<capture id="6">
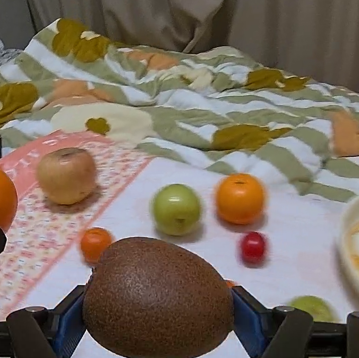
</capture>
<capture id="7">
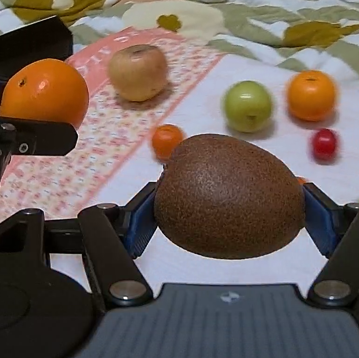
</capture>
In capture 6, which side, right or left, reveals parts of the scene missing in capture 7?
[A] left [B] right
B

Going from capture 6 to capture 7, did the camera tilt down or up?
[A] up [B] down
B

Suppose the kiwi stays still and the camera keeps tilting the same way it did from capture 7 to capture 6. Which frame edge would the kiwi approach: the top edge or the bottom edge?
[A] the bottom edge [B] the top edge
A

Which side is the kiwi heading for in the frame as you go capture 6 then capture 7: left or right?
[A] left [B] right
B

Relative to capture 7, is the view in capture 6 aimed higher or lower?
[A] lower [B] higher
B

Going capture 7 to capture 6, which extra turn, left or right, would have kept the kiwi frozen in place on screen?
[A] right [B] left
B

